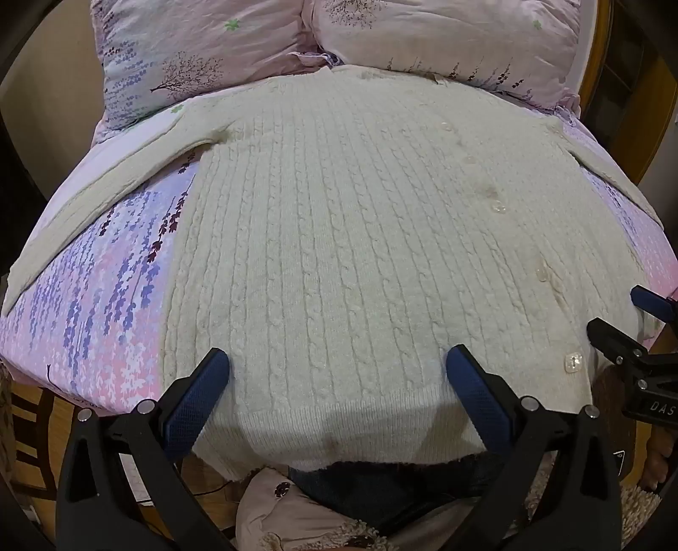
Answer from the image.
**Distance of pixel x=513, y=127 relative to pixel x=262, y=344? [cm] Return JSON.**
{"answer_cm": 36.6}

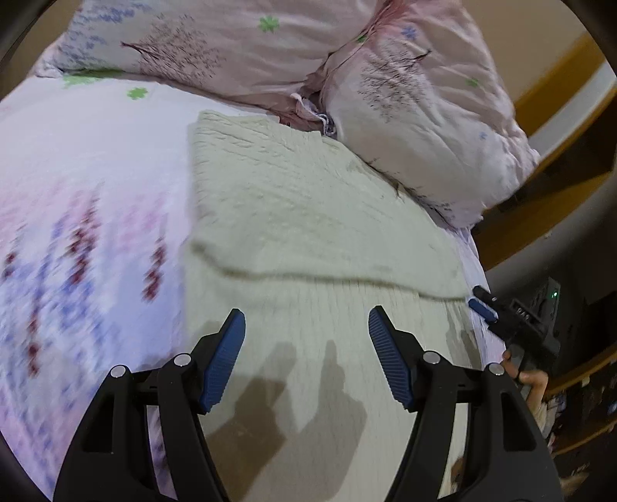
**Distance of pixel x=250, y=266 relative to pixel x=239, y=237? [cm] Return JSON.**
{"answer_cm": 2.1}

